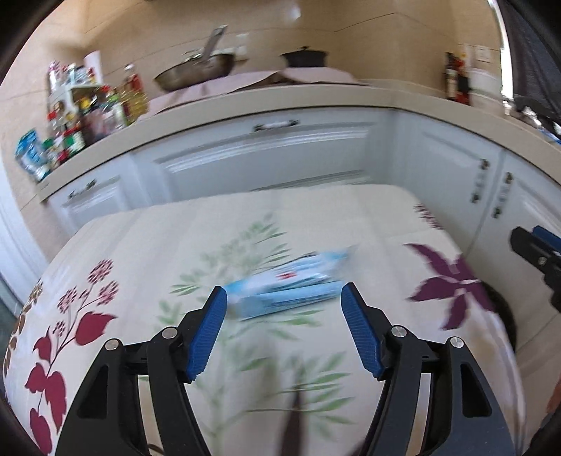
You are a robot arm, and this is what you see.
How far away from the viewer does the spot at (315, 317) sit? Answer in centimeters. 17.3
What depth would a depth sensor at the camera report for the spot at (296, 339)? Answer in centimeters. 15.8
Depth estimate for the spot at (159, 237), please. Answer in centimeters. 29.2
